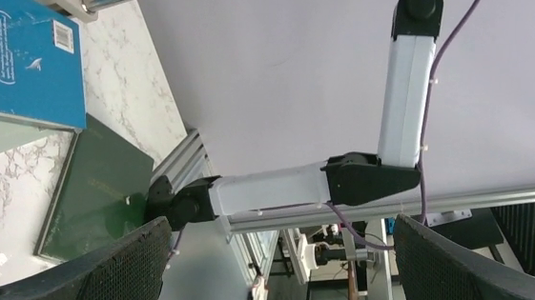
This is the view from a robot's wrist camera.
How far should you strafe to line up with the cyan book @ [27, 82]?
[A] 0.290 m left
[B] 0.290 m right

A

Question for the scene: gripper goes 0.54 m ahead in its facing direction — is the cyan book @ [27, 82] still beyond it?
[A] No
[B] Yes

A

